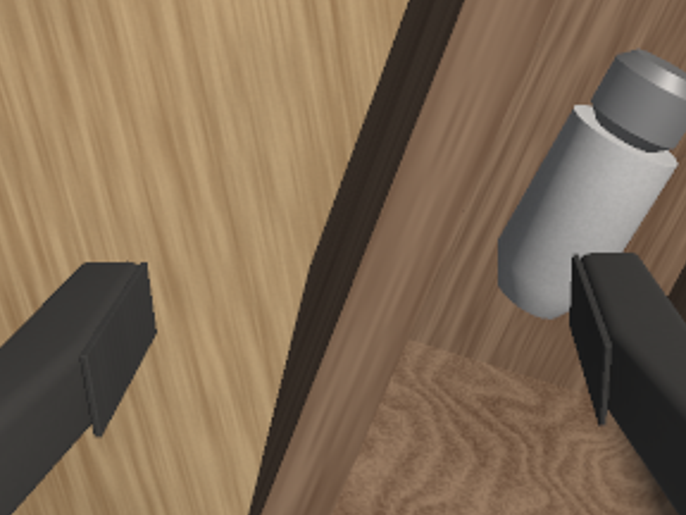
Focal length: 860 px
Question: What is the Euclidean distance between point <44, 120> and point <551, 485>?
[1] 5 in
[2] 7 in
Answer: 1

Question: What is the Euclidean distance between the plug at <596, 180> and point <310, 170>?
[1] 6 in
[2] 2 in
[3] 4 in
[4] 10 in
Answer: 2

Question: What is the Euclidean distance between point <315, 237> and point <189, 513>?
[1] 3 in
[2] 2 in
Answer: 1

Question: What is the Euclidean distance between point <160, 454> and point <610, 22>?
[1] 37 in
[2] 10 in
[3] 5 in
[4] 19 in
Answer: 3

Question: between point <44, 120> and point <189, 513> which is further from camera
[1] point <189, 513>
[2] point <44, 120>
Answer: 1

